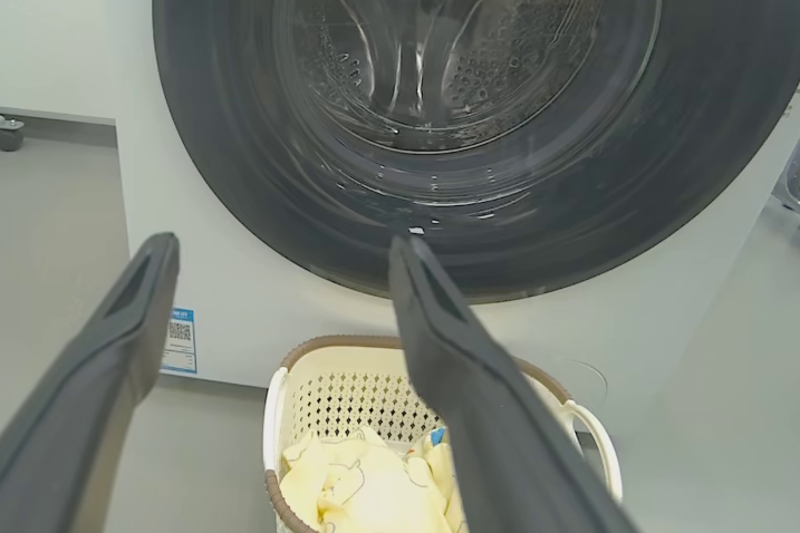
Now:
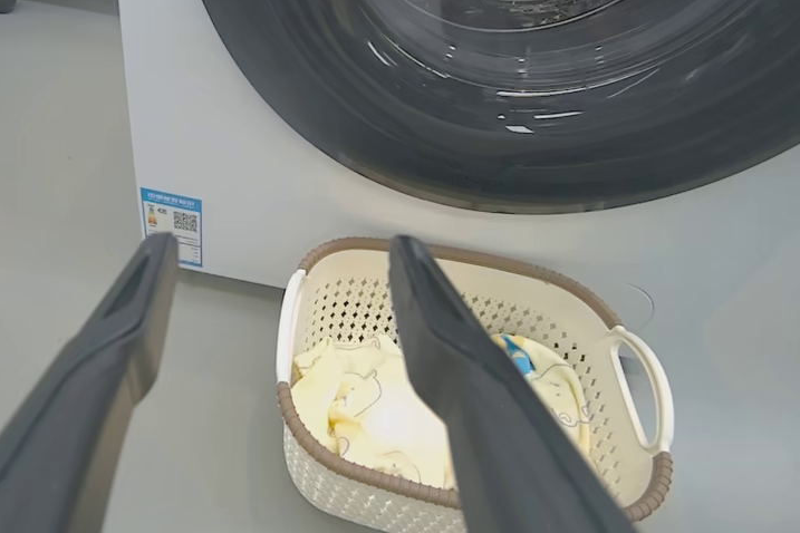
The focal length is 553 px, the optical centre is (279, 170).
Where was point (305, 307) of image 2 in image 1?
[289, 403]
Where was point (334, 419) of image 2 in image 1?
[322, 508]
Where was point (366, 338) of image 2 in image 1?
[351, 431]
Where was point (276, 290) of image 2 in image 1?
[260, 390]
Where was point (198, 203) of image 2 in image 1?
[190, 313]
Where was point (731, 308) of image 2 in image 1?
[695, 381]
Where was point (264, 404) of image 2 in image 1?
[253, 502]
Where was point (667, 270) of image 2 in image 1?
[610, 346]
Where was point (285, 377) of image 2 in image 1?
[272, 466]
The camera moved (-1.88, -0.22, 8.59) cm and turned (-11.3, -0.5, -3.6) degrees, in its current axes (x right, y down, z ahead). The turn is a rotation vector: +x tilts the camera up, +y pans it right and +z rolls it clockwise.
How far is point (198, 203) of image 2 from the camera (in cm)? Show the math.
In image 1: (190, 313)
Lens distortion: small
With the camera's turn undone = (190, 313) rotated by (11.3, 0.5, 3.6) degrees = (192, 195)
Shift in y = 195 - 203 = -8 px, too small to triangulate
Depth by eye ≈ 54.8 cm
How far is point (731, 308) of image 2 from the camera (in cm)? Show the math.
In image 1: (695, 381)
Lens distortion: too large to triangulate
Depth by eye ≈ 67.6 cm
